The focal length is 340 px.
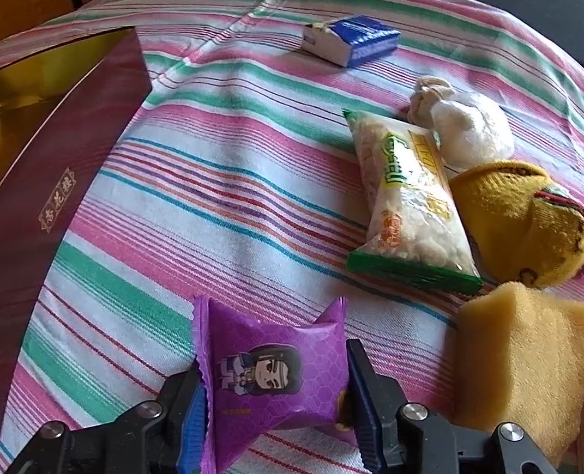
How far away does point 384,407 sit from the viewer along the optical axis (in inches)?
2.97

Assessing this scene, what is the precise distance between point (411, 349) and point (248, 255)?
0.262 ft

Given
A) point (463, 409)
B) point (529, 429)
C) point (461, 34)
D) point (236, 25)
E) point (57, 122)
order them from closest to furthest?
1. point (529, 429)
2. point (463, 409)
3. point (57, 122)
4. point (461, 34)
5. point (236, 25)

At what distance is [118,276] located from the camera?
135 millimetres

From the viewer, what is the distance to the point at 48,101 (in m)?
0.23

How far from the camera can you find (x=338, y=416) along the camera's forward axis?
87 mm

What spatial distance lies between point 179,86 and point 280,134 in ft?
0.34

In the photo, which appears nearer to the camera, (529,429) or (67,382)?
(529,429)

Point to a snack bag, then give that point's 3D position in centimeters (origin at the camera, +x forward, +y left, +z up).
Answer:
(409, 200), at (13.4, -4.9, 1.6)

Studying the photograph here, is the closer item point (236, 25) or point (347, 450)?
point (347, 450)

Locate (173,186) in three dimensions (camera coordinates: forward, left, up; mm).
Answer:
(165, 61, 27)

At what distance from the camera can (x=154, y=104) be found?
0.724ft

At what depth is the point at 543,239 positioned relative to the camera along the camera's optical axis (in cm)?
11.7

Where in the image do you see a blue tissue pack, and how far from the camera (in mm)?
(351, 39), 222 mm

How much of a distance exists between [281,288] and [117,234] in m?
0.08

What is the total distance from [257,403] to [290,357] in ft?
0.05

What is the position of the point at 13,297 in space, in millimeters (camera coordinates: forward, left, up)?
(106, 120, -24)

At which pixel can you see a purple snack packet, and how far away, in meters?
(272, 369), 0.086 meters

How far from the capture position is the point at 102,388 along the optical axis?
107 millimetres

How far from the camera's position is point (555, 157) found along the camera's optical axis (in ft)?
0.68
